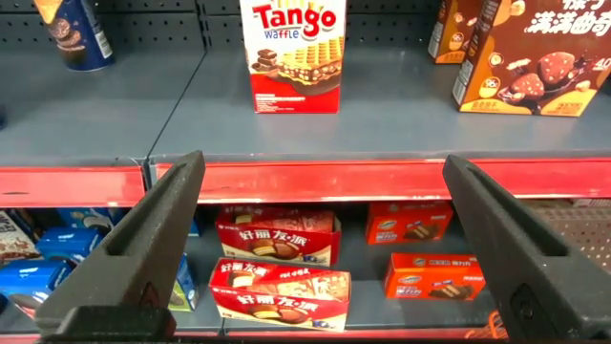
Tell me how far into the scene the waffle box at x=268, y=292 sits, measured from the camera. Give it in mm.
532
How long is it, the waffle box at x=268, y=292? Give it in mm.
240
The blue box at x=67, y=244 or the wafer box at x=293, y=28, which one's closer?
wafer box
